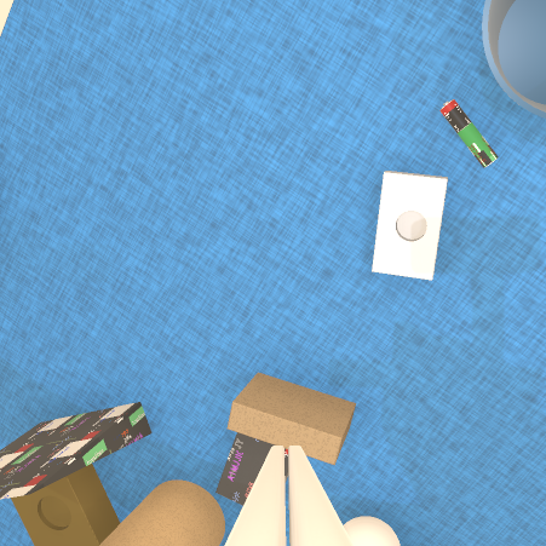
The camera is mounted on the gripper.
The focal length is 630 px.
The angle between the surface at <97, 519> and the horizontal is 90 degrees.
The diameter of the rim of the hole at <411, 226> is 2 cm.
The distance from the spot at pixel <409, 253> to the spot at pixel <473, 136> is 8 cm.
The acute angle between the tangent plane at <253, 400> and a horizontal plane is 90 degrees.
